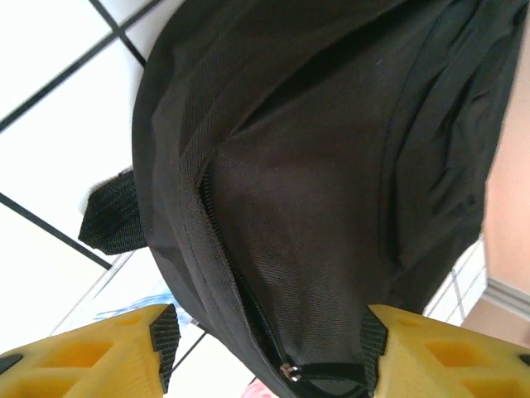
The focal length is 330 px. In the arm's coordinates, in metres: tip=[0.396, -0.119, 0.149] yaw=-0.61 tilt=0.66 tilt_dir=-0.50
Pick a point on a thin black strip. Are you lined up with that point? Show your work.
Thin black strip: at (22, 211)
Spot straight below the gripper: (196, 253)
Error right in the image ≈ -0.052 m
Error up in the image ≈ -0.002 m
Image right, in the arm's axes = (cos(yaw), sin(yaw)) = (cos(-0.61), sin(-0.61)) = (0.820, -0.573)
Image up, in the arm's axes = (-sin(yaw), cos(yaw)) = (0.573, 0.820)
Move = error right · image right + error up · image up = -0.052 · (0.820, -0.573) + (-0.002) · (0.573, 0.820) = (-0.044, 0.028) m
Target = tip + move = (0.396, -0.119) + (-0.044, 0.028) = (0.352, -0.091) m
Distance to move = √((-0.044)² + 0.028²) = 0.052 m
Lined up (within 0.02 m)? 0.052 ≥ 0.02, so no
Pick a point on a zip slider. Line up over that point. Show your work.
Zip slider: at (291, 372)
Spot straight below the gripper: (196, 253)
Error right in the image ≈ 0.032 m
Error up in the image ≈ -0.065 m
Image right, in the arm's axes = (cos(yaw), sin(yaw)) = (cos(-0.61), sin(-0.61)) = (0.820, -0.573)
Image up, in the arm's axes = (-sin(yaw), cos(yaw)) = (0.573, 0.820)
Move = error right · image right + error up · image up = 0.032 · (0.820, -0.573) + (-0.065) · (0.573, 0.820) = (-0.011, -0.072) m
Target = tip + move = (0.396, -0.119) + (-0.011, -0.072) = (0.385, -0.191) m
Distance to move = √((-0.011)² + (-0.072)²) = 0.073 m
Already lined up (within 0.02 m)? 0.073 ≥ 0.02, so no
